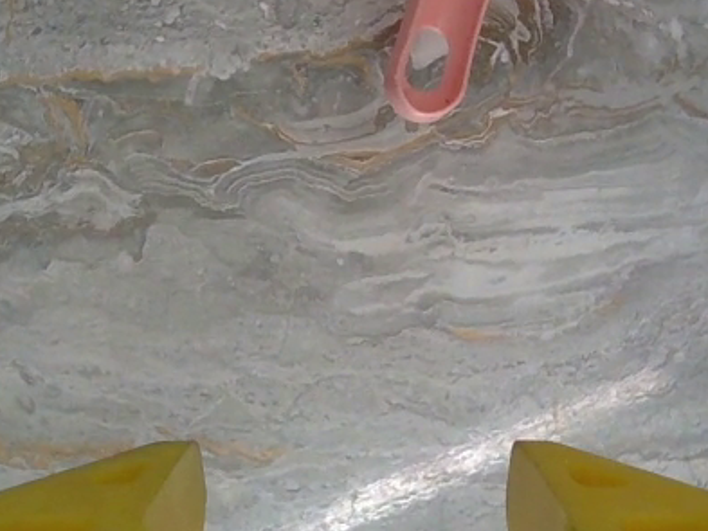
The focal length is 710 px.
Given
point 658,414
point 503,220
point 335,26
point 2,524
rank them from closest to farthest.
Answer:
point 2,524
point 335,26
point 503,220
point 658,414

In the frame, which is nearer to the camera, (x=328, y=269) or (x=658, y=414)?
(x=328, y=269)

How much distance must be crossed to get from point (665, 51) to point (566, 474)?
0.833 ft

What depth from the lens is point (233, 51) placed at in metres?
0.249

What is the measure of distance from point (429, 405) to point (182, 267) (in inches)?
4.24

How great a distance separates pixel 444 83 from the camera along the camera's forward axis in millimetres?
230

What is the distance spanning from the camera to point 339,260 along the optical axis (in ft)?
0.869

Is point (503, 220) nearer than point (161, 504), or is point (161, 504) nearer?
point (161, 504)

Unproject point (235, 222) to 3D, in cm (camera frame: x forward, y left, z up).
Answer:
(25.6, 4.3, 1.6)

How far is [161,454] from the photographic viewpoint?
0.285 ft

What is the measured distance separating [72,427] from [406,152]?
156 mm

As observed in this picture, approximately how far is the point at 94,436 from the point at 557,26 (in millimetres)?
233

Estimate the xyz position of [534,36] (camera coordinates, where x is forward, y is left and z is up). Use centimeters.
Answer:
(27.2, -7.1, 9.0)

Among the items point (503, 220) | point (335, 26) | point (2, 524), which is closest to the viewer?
point (2, 524)

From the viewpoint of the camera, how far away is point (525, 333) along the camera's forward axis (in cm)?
28.3

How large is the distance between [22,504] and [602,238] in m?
0.254

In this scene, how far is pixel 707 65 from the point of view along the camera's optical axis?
0.945ft

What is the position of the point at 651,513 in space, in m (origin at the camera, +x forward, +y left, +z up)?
(0.071, -0.029, -0.024)

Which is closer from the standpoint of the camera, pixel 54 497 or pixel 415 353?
pixel 54 497

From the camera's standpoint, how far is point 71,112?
24.0 centimetres

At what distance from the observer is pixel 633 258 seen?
11.40 inches

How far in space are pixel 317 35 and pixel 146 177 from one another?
0.081 meters

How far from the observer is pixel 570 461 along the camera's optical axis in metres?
0.083
